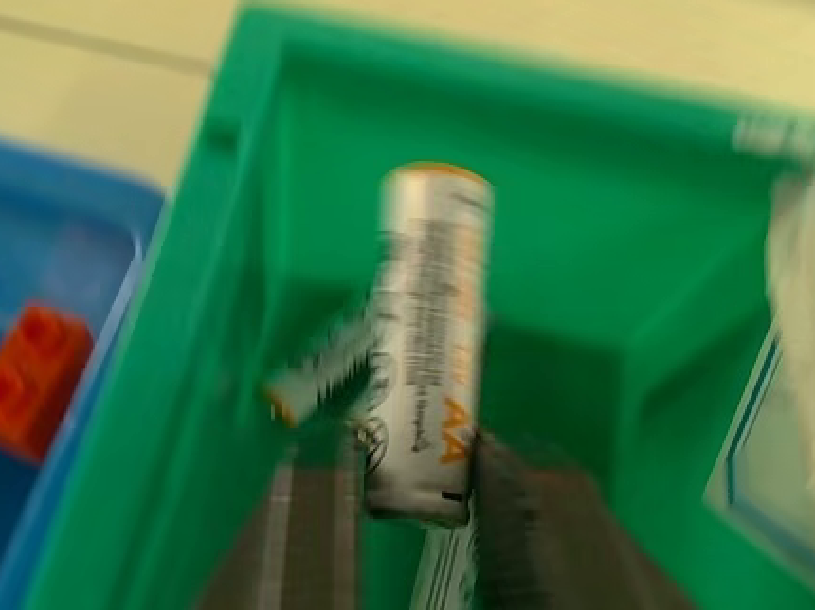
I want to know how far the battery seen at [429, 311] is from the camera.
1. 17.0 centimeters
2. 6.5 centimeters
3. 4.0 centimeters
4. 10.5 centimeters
4.

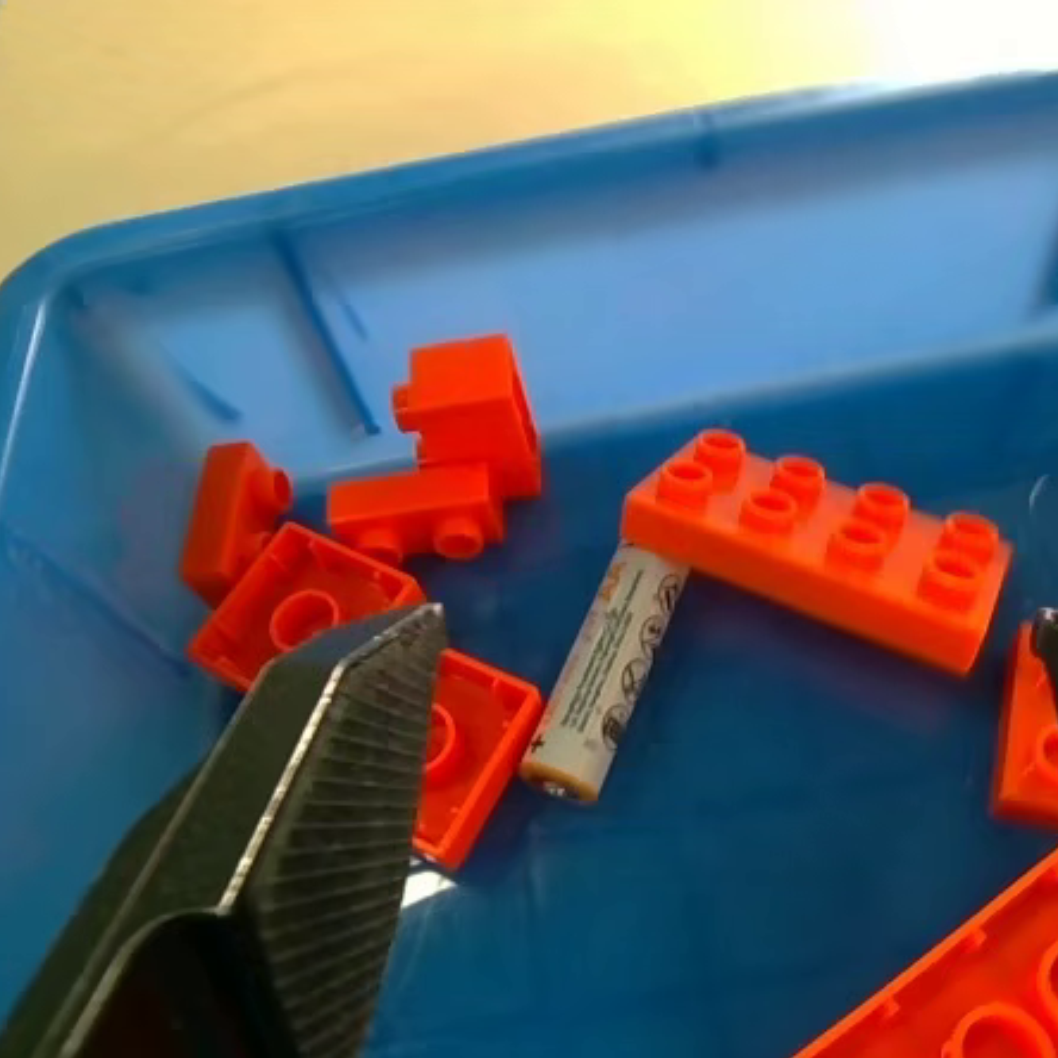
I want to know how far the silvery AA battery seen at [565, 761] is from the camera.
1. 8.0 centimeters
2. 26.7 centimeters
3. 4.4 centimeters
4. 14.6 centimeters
4.

